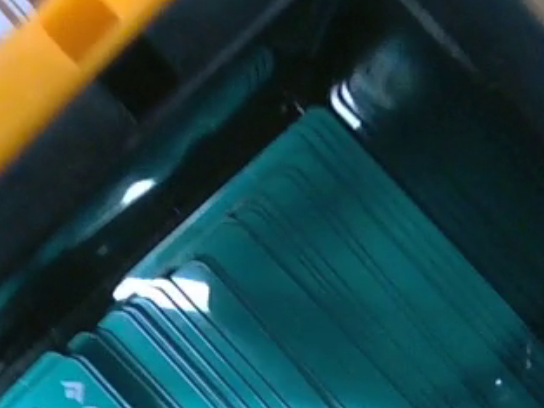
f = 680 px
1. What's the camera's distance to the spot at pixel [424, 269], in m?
0.131
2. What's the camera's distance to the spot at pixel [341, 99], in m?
0.128
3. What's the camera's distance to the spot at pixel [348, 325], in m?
0.131
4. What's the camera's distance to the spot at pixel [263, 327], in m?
0.130
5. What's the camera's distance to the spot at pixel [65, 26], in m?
0.073
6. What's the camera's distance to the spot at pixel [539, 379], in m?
0.131
